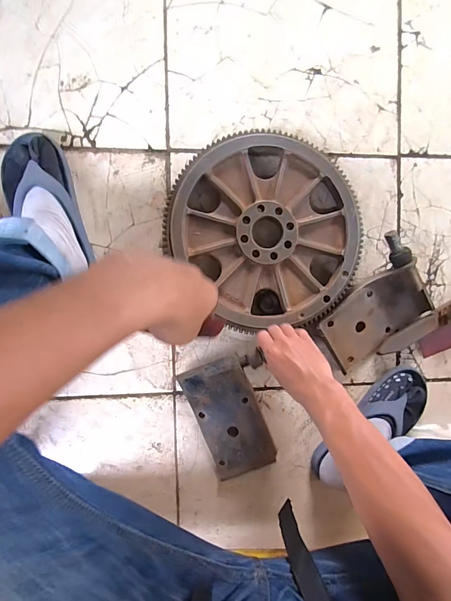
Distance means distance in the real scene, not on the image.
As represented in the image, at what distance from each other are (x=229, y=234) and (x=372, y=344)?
31.6 cm

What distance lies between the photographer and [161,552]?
0.984ft

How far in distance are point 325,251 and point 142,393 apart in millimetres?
386

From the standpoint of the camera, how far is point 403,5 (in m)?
0.64

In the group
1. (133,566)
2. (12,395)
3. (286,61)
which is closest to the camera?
(12,395)

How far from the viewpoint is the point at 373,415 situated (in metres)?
0.56

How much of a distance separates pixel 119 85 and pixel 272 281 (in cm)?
39.9

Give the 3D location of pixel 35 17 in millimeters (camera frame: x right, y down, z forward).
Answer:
(-292, -432, 589)

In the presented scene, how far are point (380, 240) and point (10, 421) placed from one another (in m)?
0.63

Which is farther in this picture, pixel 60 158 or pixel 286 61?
pixel 286 61

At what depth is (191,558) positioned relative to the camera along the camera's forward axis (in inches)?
12.65

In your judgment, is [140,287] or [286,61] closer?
[140,287]

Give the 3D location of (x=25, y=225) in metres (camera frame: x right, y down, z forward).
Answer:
(-0.222, -0.082, 0.409)

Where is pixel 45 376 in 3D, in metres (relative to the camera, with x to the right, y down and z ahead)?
(-0.084, 0.036, 0.167)

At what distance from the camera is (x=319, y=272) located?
0.63 m

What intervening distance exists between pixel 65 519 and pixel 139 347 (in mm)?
366

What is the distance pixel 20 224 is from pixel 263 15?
53.0 centimetres

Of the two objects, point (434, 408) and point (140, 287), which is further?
point (434, 408)

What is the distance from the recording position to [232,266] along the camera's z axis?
579 mm

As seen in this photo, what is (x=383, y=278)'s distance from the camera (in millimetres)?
605

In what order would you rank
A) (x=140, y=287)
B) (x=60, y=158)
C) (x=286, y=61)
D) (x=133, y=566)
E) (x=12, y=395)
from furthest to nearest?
1. (x=286, y=61)
2. (x=60, y=158)
3. (x=133, y=566)
4. (x=140, y=287)
5. (x=12, y=395)

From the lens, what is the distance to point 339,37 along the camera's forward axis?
637mm

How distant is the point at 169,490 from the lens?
601 millimetres
